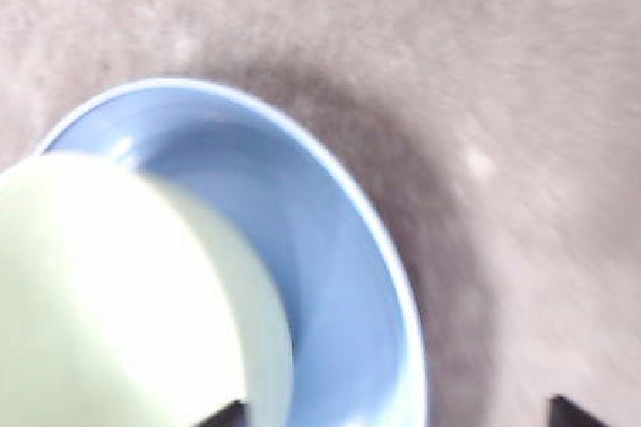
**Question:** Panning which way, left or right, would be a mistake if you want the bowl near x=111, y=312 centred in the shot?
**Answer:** right

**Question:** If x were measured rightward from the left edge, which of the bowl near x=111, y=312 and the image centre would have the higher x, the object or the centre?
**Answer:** the centre

